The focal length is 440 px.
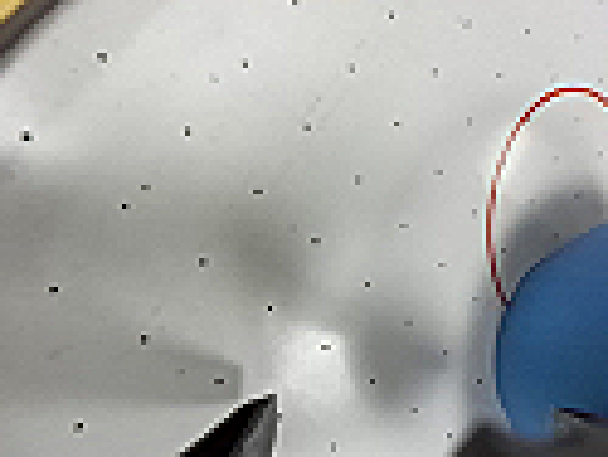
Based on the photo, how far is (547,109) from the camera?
18.4cm

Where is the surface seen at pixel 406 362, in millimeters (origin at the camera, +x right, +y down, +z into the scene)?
(38, 50, 161)

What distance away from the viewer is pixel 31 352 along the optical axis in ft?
0.359

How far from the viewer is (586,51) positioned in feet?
0.633

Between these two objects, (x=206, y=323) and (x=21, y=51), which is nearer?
(x=21, y=51)

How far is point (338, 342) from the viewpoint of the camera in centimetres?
14.7

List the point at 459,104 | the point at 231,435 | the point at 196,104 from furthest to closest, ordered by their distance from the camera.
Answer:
the point at 459,104 → the point at 196,104 → the point at 231,435

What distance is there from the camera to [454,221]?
165 millimetres

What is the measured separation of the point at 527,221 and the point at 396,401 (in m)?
0.095

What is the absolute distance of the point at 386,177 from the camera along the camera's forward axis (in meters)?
0.149

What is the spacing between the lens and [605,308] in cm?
12.7

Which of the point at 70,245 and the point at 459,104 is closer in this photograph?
the point at 70,245

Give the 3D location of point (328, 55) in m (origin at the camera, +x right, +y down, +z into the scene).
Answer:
(0.008, -0.053, 0.136)

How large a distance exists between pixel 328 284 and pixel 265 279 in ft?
0.072

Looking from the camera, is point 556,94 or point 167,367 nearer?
point 167,367

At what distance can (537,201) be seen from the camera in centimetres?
18.6

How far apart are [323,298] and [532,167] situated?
0.367ft

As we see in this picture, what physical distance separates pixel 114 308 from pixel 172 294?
14 mm

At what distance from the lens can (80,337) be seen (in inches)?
4.48

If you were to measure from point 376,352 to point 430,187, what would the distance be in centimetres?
6.3

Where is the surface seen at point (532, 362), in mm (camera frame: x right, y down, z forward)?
(82, 48, 152)

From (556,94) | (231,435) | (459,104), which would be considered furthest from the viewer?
(556,94)

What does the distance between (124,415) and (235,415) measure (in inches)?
1.27
